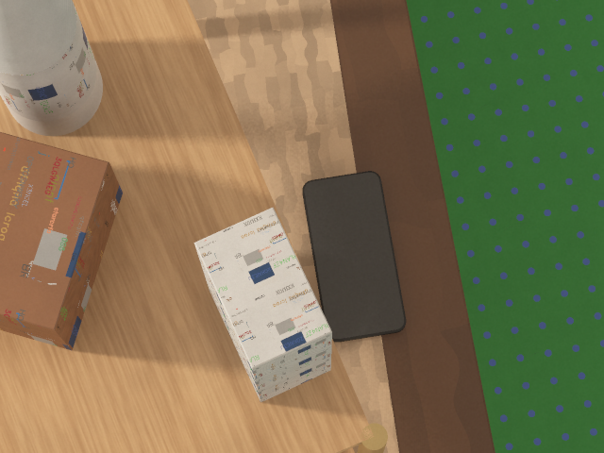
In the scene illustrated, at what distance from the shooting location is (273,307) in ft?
3.785

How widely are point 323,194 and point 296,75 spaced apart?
12.4 cm

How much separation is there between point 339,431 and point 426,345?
35.6cm

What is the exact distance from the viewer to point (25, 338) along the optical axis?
4.332 ft

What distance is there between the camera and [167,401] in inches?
51.51

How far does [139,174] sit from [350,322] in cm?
36.2

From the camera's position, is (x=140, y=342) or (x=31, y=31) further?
(x=140, y=342)

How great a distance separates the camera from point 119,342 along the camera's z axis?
4.327 feet

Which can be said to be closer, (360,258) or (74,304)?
(74,304)

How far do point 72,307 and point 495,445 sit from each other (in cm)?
114.6

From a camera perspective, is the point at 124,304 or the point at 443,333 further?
the point at 443,333

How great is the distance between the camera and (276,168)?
1684 mm

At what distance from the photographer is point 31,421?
4.285 feet

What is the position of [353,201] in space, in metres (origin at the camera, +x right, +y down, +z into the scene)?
(0.049, -0.024, 1.667)

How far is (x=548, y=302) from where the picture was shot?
235.5 centimetres

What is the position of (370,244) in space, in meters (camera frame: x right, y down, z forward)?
(0.064, 0.017, 1.658)

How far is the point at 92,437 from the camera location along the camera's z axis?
1.303 metres
